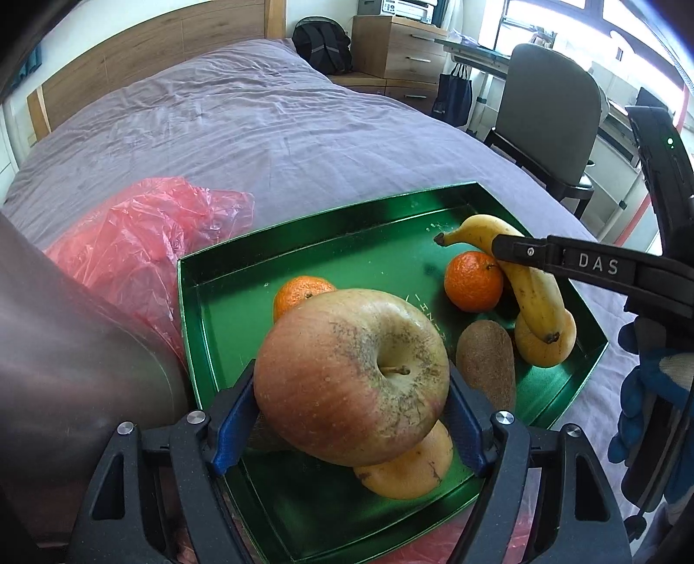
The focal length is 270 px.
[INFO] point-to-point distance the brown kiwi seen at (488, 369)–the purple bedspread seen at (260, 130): 0.43 meters
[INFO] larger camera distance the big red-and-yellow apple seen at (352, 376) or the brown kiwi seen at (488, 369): the brown kiwi
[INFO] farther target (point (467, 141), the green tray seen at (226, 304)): point (467, 141)
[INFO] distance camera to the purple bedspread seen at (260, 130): 0.35 meters
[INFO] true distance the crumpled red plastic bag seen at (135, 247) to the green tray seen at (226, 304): 0.08 meters
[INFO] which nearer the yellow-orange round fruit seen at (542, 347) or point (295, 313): point (295, 313)
